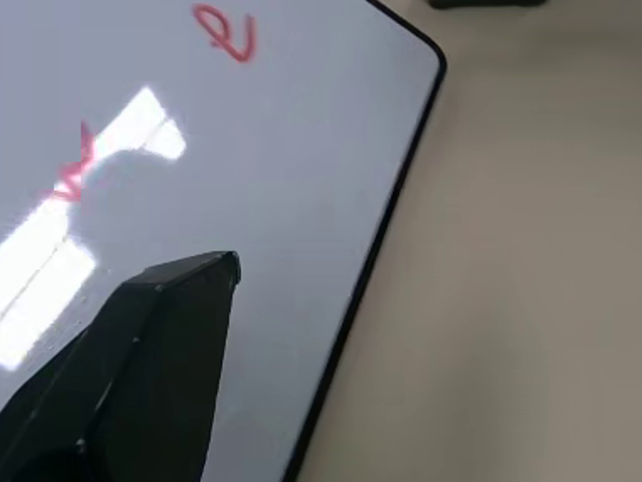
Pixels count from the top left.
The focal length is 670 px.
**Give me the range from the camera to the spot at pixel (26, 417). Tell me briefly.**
The range from the camera to the spot at pixel (26, 417) is 0.065 m.

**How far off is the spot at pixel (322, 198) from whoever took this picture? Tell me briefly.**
The spot at pixel (322, 198) has a depth from the camera of 0.224 m.

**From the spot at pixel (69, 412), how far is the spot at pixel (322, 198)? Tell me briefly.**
Straight-line distance, the spot at pixel (69, 412) to the spot at pixel (322, 198): 0.165 m.

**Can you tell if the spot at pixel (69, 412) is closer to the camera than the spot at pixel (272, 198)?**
Yes.

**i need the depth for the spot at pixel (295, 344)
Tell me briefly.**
From the lens, the spot at pixel (295, 344) is about 0.200 m away.

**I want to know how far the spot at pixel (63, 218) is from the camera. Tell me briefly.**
The distance between the lens and the spot at pixel (63, 218) is 0.190 m.

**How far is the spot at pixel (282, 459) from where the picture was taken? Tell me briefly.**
The camera is separated from the spot at pixel (282, 459) by 0.187 m.

